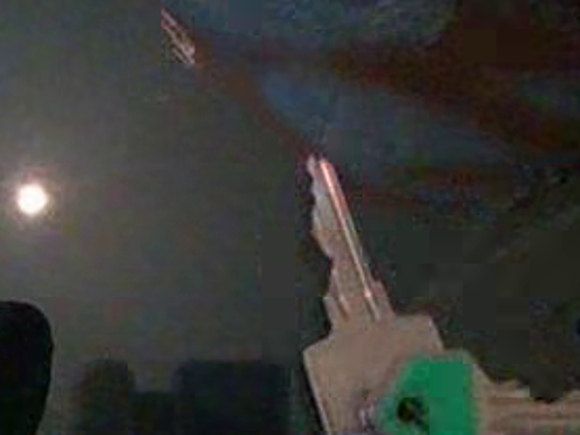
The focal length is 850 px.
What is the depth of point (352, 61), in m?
0.150
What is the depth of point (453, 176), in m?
0.151
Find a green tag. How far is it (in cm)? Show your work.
Position in the image: (432, 408)
Edge pixels: (380, 410), (478, 410)
Span in pixels = 478 − 380 = 98 px
Physical span ≈ 1.6 cm
Depth = focal length × physical span ÷ span in pixels = 850 × 1.6 ÷ 98 = 13.9 cm
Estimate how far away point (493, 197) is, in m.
0.150
